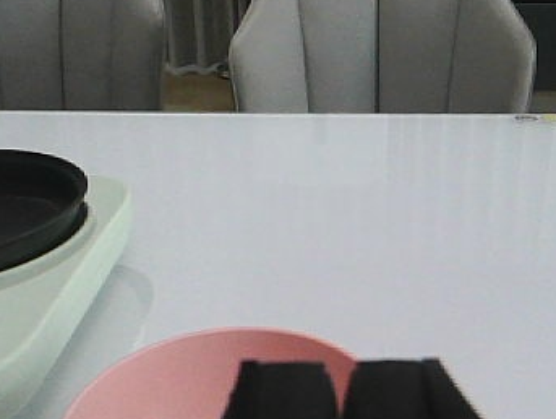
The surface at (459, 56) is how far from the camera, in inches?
The depth is 49.2 in.
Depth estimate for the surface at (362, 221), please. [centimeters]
About 63.7 cm from the camera.
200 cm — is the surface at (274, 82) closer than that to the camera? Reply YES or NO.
YES
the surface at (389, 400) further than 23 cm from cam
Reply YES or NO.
NO
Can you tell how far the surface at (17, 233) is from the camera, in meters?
Estimated at 0.503 m.
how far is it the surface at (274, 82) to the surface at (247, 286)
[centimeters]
~75.6 cm
